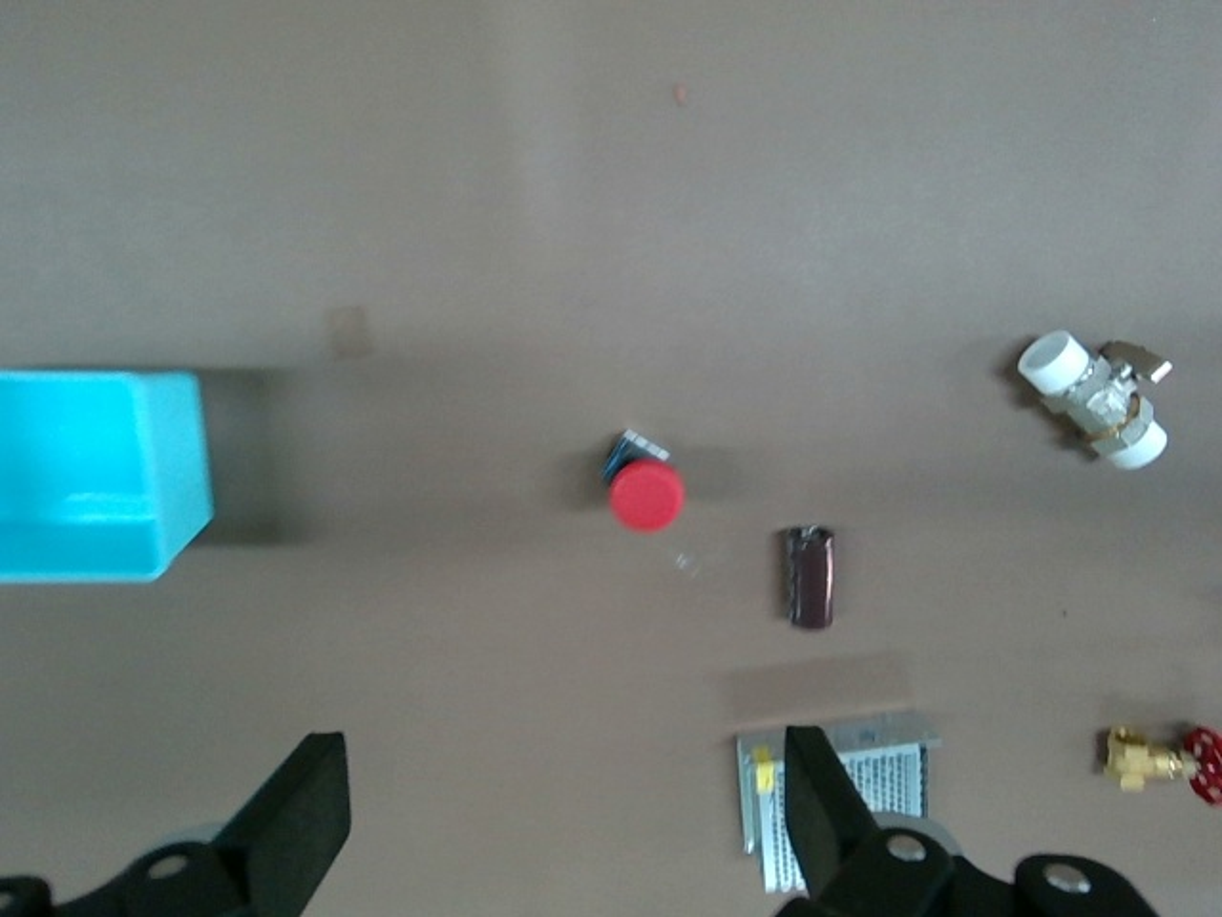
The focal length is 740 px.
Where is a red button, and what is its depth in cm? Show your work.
Pixel: (646, 491)
Edge pixels: (610, 494), (684, 494)
Apparent size = 684 - 610 = 74 px
Real size ≈ 3.9 cm
Depth = focal length × real size / apparent size = 740 × 3.9 / 74 = 39.0 cm
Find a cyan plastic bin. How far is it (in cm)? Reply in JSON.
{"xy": [104, 449], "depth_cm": 43.6}
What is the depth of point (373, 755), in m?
0.496
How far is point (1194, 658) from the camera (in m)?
0.517
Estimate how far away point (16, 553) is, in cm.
40.5
